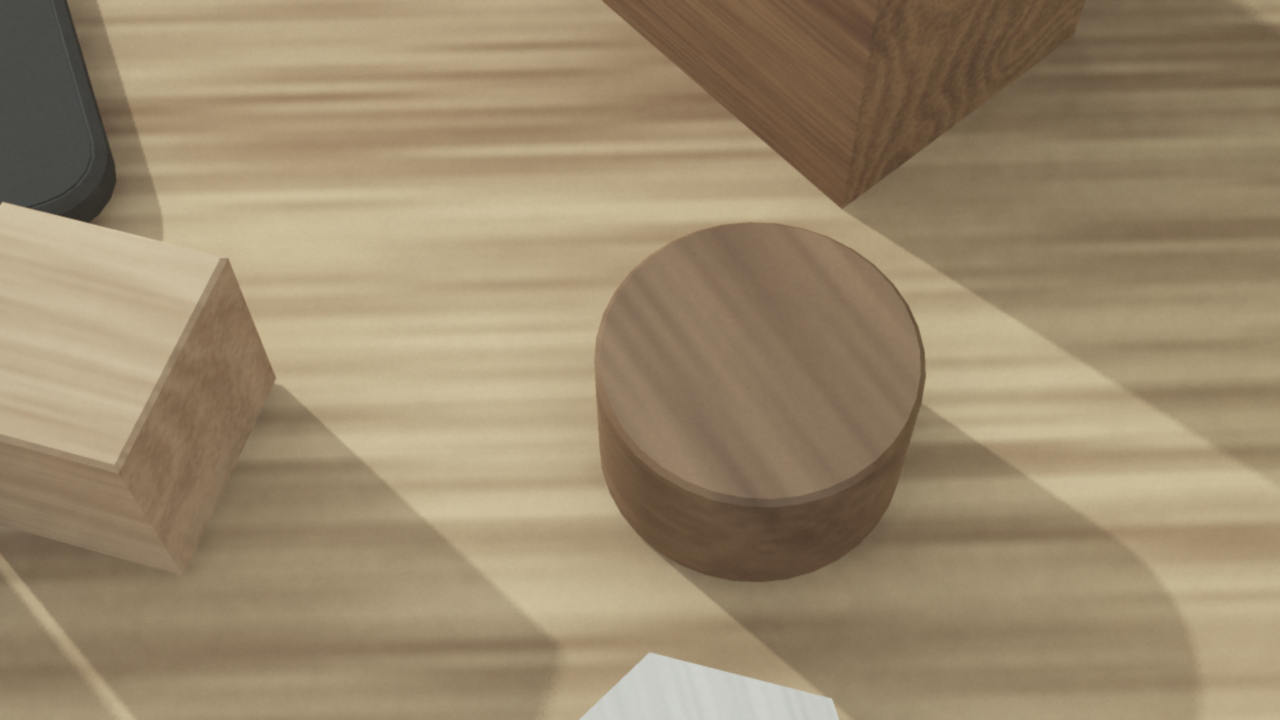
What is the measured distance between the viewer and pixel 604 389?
206 mm

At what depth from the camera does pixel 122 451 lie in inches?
7.64

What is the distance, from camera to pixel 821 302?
213 mm

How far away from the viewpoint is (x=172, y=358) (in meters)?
0.201

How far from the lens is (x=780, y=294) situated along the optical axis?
0.701ft

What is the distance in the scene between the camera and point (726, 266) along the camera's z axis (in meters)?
0.216

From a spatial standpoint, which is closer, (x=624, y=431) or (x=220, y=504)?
(x=624, y=431)

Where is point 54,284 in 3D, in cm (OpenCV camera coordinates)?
(-7.5, -1.0, 20.6)

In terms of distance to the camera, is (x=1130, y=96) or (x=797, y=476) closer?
(x=797, y=476)

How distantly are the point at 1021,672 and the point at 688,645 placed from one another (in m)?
0.044

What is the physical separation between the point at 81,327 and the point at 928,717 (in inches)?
4.69

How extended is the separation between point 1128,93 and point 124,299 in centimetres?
16.0

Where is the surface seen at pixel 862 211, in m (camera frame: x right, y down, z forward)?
(0.035, -0.023, 0.251)

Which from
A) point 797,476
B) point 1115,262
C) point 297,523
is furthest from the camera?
point 1115,262

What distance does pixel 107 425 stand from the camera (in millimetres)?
196

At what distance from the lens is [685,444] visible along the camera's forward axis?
0.202 m

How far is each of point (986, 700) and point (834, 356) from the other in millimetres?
49
